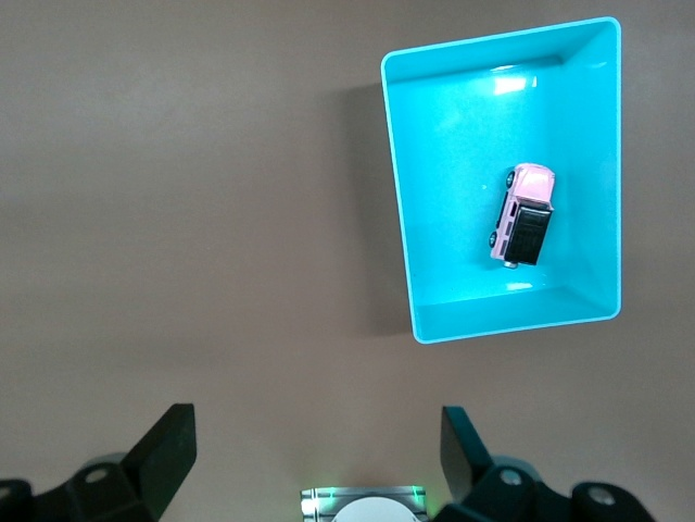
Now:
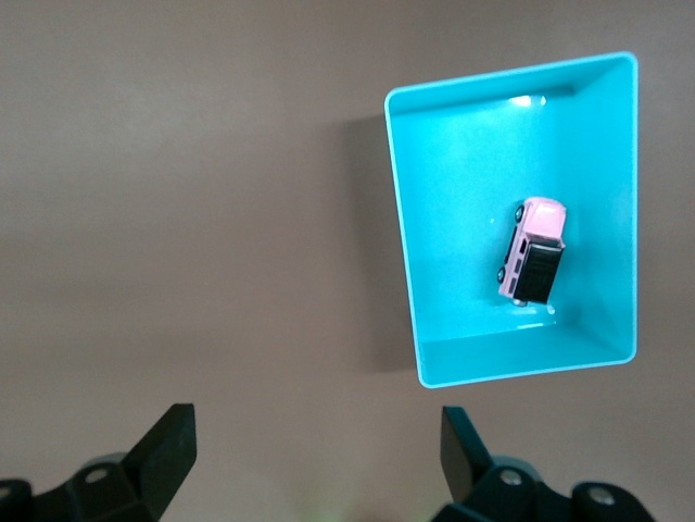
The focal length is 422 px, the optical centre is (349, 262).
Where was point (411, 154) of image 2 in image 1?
[406, 122]
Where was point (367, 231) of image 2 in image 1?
[365, 196]
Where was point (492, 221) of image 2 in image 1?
[484, 187]
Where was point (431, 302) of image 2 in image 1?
[426, 267]
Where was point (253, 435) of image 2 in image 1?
[254, 398]
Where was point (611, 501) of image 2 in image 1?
on the gripper
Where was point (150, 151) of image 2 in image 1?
[154, 118]
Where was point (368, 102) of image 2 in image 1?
[365, 71]
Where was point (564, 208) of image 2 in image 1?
[552, 173]
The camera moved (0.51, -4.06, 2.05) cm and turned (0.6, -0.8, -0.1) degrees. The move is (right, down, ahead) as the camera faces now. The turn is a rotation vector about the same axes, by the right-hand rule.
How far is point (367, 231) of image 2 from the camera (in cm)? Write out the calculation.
In image 1: (365, 196)
Lens distortion: small
Without the rotation = (365, 196) rotated by (-0.6, 0.8, 0.1) degrees = (371, 201)
Shift in y = 201 − 231 = -30 px
Pixels from centre = 201 − 262 = -61 px
Depth = (focal length × move down − pixels from centre × move ahead) / shift = (422 × (-4.06) − (-61) × 2.05) / (-30) = (-1713.32 − (-125.05)) / (-30) = -1588.27 / (-30) = 52.9 cm
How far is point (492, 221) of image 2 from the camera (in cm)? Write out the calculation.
In image 1: (484, 187)
Lens distortion: small
Without the rotation = (484, 187) rotated by (-0.6, 0.8, 0.1) degrees = (490, 191)
Shift in y = 191 − 221 = -30 px
Pixels from centre = 191 − 262 = -71 px
Depth = (focal length × move down − pixels from centre × move ahead) / shift = (422 × (-4.06) − (-71) × 2.05) / (-30) = (-1713.32 − (-145.55)) / (-30) = -1567.77 / (-30) = 52.3 cm
